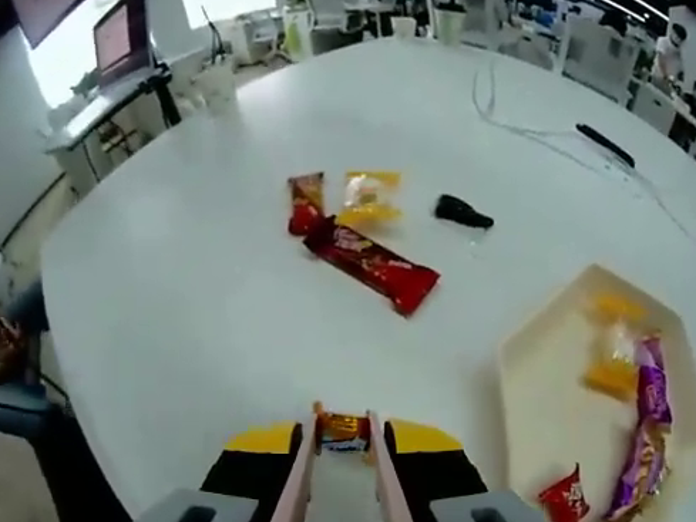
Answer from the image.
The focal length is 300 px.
The spot at (x=144, y=124) has a depth from the camera of 2149 mm.
The range from the camera to the spot at (x=513, y=181) is 272 mm.
As the crow flies, the white counter seen at (x=168, y=286) to the spot at (x=238, y=110) is 366 mm.
With the white counter seen at (x=168, y=286) set to zero depth, the spot at (x=439, y=90) sits at 212 mm.
Comparing the spot at (x=451, y=138) with the spot at (x=195, y=421), the object at greater depth is the spot at (x=451, y=138).
Along the camera's viewing axis, the spot at (x=363, y=312) is 197 mm out.
The real-world distance between the spot at (x=363, y=312) and the spot at (x=451, y=138) is approximately 251 mm.
